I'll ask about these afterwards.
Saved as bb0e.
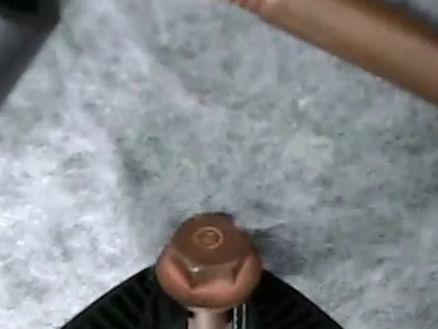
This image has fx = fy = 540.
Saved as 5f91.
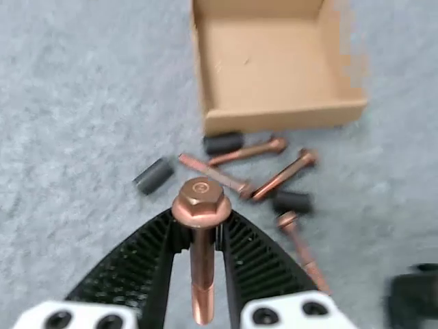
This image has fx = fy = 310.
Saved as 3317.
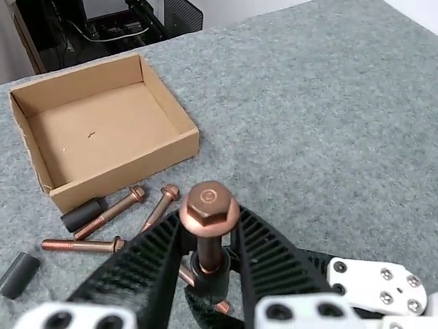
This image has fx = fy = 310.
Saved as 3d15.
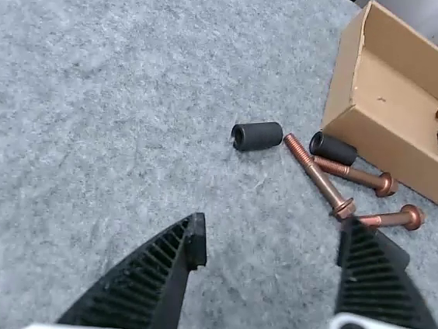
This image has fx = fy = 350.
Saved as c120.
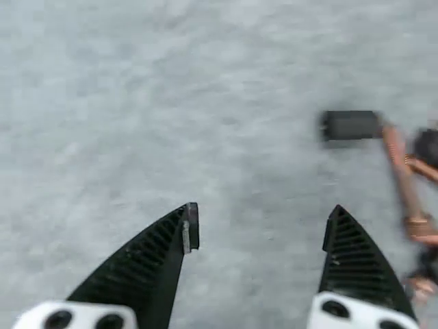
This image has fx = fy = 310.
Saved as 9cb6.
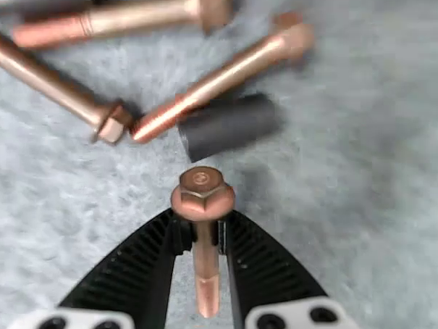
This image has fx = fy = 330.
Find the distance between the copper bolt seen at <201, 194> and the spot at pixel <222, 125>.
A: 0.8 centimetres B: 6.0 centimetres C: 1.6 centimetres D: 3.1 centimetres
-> D
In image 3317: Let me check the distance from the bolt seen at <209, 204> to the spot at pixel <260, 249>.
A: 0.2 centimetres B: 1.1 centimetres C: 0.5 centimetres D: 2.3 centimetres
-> D
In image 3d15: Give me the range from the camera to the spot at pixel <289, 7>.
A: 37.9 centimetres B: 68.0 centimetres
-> A
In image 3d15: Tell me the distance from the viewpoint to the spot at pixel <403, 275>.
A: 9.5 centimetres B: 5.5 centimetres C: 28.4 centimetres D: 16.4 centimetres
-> A
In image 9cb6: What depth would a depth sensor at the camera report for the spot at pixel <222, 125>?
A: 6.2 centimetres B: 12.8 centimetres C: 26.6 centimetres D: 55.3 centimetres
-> B
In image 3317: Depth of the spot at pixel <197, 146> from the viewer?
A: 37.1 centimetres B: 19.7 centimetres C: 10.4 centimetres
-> A
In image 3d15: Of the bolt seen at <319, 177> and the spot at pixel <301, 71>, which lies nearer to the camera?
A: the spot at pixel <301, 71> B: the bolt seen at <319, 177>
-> B
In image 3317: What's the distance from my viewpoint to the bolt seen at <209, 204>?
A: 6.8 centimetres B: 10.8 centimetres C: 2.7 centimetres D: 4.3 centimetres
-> B
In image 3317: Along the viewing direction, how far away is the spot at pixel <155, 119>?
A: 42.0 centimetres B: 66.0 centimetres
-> A
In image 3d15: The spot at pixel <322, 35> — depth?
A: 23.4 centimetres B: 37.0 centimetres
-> B
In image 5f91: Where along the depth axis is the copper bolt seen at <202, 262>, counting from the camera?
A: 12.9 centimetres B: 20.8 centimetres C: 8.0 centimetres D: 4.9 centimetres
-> A
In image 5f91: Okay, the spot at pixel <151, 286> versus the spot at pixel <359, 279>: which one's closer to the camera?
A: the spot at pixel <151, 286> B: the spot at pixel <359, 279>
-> A
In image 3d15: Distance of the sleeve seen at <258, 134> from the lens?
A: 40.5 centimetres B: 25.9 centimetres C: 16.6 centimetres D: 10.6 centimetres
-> B
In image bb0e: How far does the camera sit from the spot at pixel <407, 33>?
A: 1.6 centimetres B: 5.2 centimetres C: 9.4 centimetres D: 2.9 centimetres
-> C
